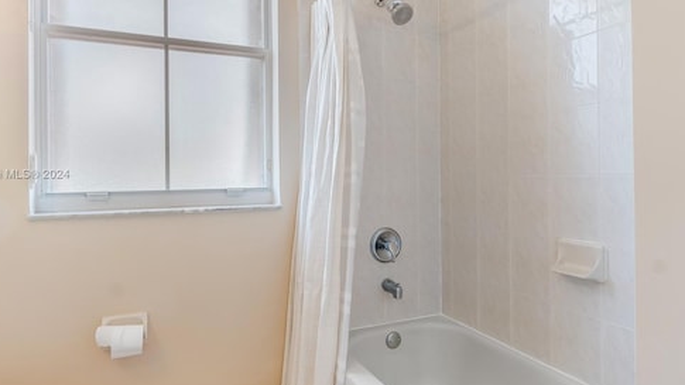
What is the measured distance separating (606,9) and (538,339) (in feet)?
3.95

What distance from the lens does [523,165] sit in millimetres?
1565

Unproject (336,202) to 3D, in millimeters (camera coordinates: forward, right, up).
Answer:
(1401, -21, -33)

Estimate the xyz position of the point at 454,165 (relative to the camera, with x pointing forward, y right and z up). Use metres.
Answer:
(1.93, 0.55, 0.14)

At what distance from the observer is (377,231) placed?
1.88m

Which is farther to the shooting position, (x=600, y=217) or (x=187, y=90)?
(x=187, y=90)

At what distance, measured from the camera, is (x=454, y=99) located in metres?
1.90

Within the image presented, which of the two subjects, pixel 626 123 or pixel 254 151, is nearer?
pixel 626 123

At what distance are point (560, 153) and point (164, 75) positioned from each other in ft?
5.12

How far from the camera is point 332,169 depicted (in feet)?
4.64

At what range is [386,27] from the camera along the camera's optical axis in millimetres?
1846

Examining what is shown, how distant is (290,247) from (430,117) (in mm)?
963

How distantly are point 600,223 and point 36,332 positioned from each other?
1.96 m

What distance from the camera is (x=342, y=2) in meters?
1.44

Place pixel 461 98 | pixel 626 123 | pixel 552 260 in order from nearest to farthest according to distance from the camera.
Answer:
pixel 626 123 → pixel 552 260 → pixel 461 98

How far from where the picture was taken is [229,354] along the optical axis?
64.5 inches

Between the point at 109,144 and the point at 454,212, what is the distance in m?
1.55

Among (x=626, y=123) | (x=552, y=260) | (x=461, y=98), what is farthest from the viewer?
(x=461, y=98)

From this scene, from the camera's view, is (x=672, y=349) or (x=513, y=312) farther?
(x=513, y=312)

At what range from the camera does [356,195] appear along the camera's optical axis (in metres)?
1.41

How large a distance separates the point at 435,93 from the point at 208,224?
1.28 metres

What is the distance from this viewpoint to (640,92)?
1.30 feet

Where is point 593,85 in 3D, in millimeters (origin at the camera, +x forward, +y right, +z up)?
(1292, 843, 362)
